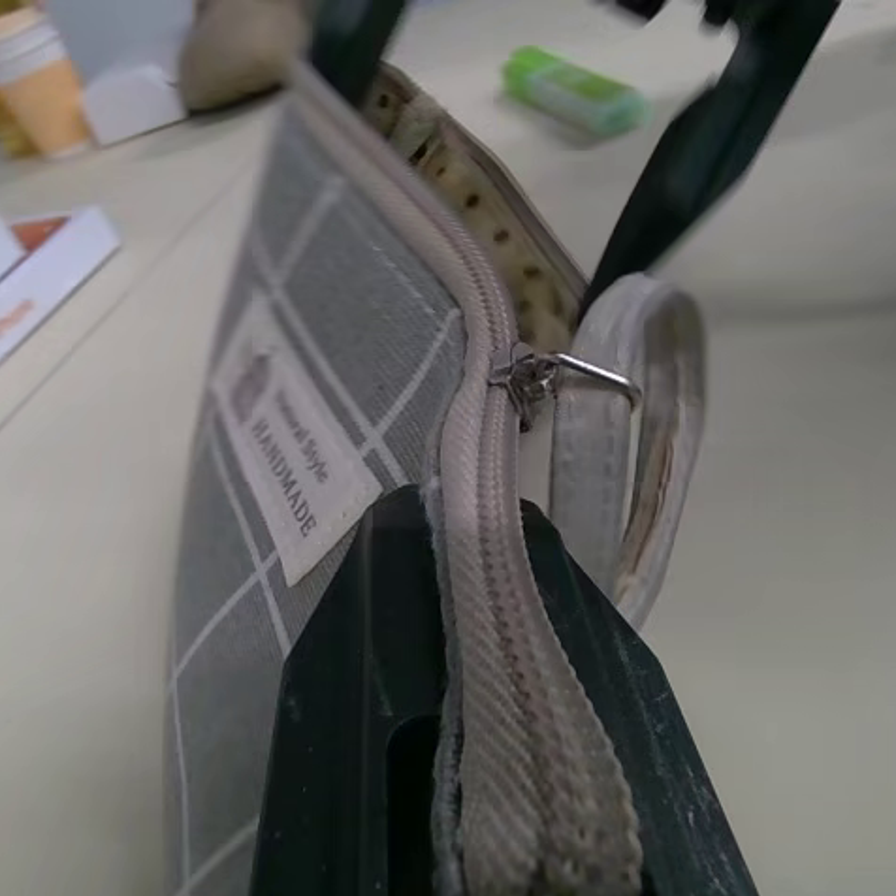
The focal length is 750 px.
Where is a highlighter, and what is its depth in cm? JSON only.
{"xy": [575, 89], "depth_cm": 33.5}
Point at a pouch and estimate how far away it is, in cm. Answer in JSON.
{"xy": [315, 377], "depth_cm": 13.2}
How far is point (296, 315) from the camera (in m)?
0.142
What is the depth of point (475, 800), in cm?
5.6
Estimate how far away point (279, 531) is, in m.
0.129
